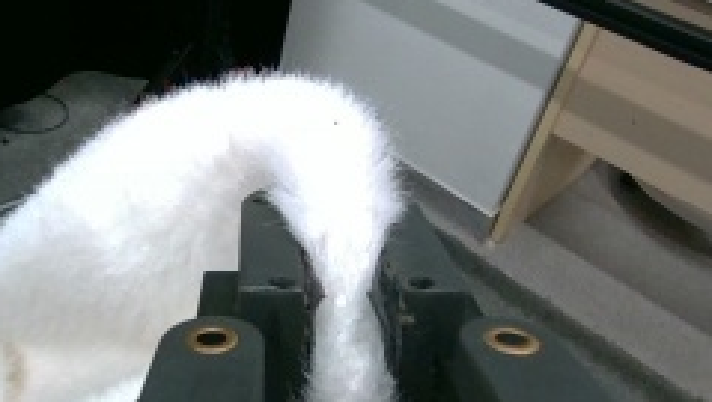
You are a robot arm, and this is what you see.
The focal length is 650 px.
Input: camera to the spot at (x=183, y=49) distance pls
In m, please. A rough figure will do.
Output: 1.5
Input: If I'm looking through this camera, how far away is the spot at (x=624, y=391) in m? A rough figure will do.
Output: 1.3
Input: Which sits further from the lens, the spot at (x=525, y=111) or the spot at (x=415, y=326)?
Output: spot at (x=525, y=111)
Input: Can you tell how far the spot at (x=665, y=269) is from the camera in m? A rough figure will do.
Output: 1.7
